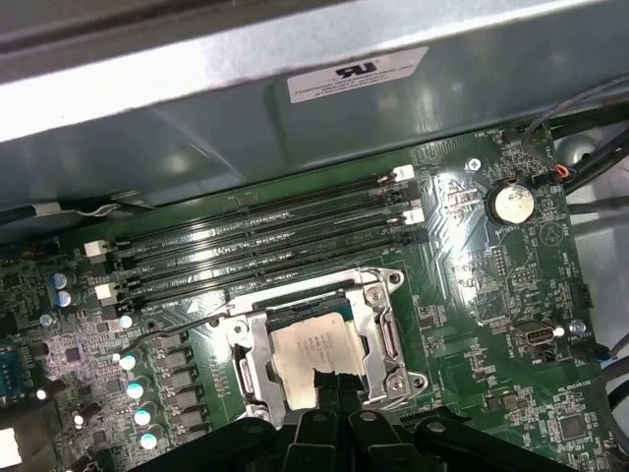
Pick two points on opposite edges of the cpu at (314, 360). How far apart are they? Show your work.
Real size ≈ 4.4 cm
Opposite edges: (277, 374), (360, 344)
Size in pixels = √((360 - 277)² + (374 - 344)²) = 88 px
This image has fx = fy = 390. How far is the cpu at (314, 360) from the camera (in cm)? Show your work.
Distance from the camera = focal length × real size / size in pixels = 390 × 4.4 / 88 = 19.5 cm
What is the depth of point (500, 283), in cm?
20.1
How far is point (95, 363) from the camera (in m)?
0.20
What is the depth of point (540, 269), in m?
0.20
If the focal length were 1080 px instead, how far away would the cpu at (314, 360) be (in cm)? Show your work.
Distance from the camera = focal length × real size / size in pixels = 1080 × 4.4 / 88 = 54.0 cm
